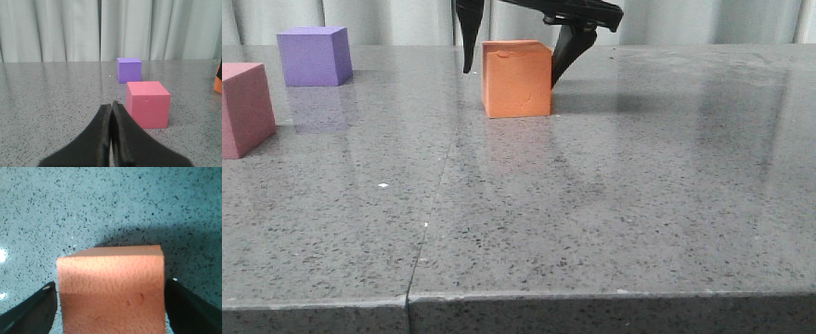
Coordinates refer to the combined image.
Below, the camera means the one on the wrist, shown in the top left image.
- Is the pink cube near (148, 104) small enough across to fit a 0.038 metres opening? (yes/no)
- no
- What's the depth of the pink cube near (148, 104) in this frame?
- It's roughly 263 millimetres from the lens.
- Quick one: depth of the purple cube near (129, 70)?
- About 465 millimetres from the camera.
